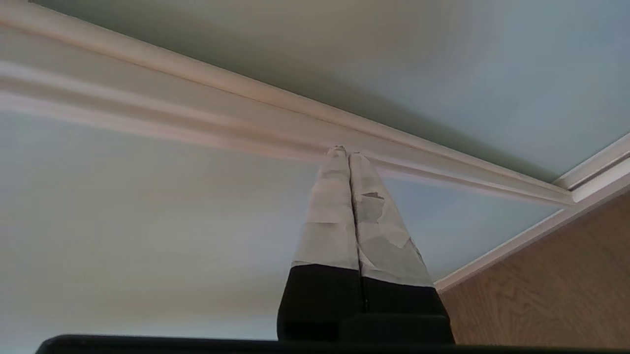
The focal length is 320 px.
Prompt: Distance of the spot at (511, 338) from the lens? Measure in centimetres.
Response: About 61.7 centimetres.

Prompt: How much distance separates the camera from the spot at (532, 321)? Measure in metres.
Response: About 0.598 metres.

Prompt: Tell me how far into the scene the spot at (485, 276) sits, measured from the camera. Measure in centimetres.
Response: About 66.5 centimetres.

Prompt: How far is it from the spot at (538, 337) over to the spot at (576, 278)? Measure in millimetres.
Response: About 132 millimetres.

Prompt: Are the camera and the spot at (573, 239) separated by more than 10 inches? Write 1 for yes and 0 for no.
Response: 1

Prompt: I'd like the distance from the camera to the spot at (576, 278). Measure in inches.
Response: About 22.1 inches.

